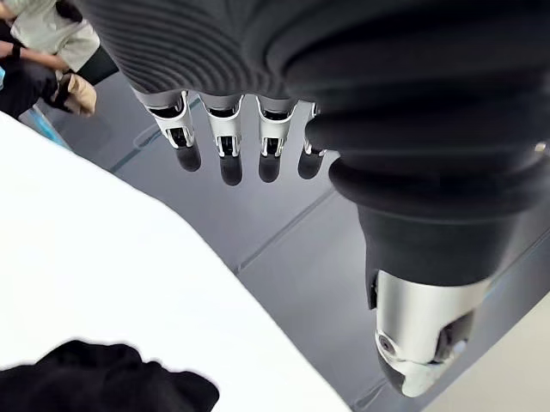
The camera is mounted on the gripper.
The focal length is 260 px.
Please compute the straight-line distance between the black cloth near (95, 383) and the spot at (431, 307). (Unit: inches) Digits only. -> 7.2
Report the depth value at the black cloth near (95, 383). (Unit: inches) Digits only. -> 5.9
Distance of the spot at (113, 354) relative to the spot at (360, 180) in inches? Digits only. -> 7.8
Camera distance of the spot at (422, 336) in inches? Digits only. -> 3.4
Which is farther away in this picture, the spot at (113, 354) or the spot at (136, 21)? -> spot at (113, 354)
What's the distance from my viewpoint to the spot at (360, 180) in inches? Digits only. -> 2.6
In the actual world, the spot at (136, 21) is how far from the spot at (445, 342) in inches? Digits only. -> 5.1
